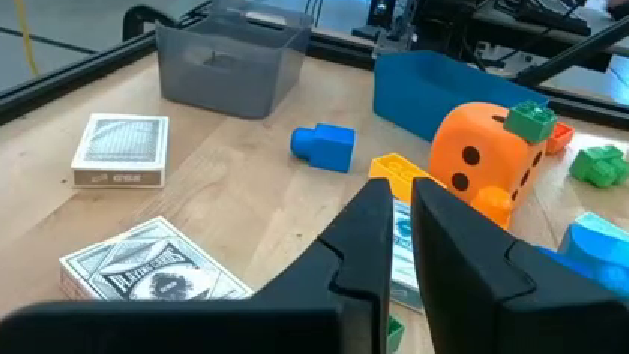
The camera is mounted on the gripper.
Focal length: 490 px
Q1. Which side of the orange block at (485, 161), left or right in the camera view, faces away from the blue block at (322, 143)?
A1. Right.

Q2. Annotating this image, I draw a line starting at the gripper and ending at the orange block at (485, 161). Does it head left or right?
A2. Right.

